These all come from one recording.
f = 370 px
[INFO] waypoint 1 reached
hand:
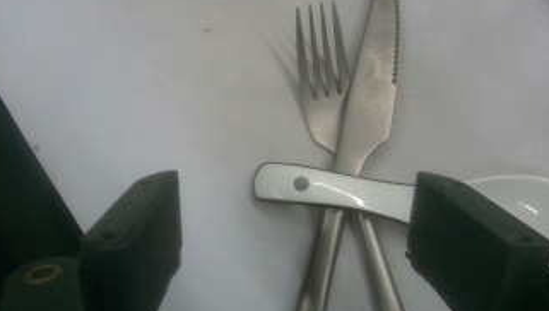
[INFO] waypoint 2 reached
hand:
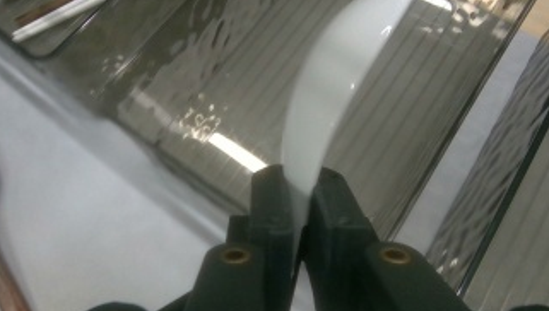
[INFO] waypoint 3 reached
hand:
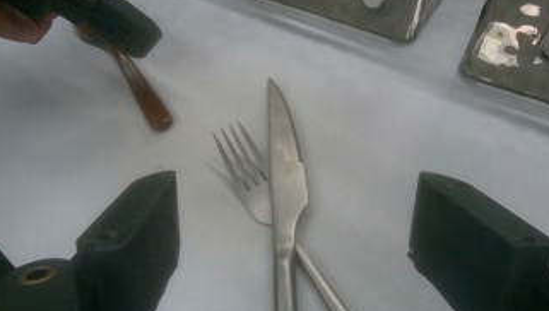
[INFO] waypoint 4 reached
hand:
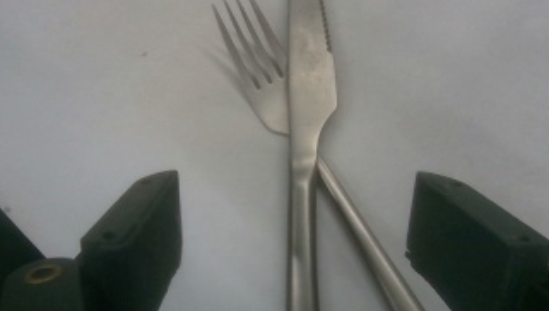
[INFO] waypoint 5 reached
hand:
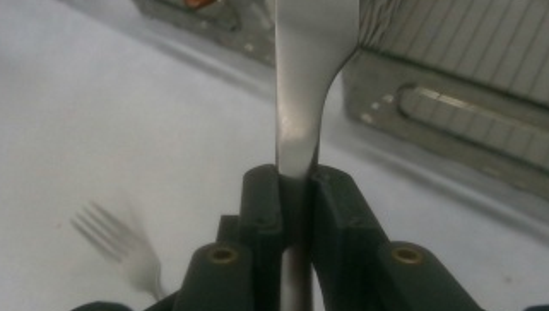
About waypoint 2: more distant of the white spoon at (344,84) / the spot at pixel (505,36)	spot at pixel (505,36)
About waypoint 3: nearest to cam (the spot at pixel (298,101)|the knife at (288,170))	knife at (288,170)
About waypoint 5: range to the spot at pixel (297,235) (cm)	8.5
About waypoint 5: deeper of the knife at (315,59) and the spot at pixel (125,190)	spot at pixel (125,190)
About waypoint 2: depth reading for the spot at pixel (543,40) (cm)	27.1
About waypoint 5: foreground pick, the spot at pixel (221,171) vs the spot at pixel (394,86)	spot at pixel (394,86)
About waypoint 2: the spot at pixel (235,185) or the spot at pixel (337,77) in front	spot at pixel (337,77)
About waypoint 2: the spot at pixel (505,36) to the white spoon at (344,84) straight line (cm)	25.3
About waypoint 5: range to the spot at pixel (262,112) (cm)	24.6
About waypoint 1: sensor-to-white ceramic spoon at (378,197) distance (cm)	14.9
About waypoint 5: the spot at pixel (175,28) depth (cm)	28.4
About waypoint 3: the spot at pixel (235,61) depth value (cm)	27.9
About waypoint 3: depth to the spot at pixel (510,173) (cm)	20.9
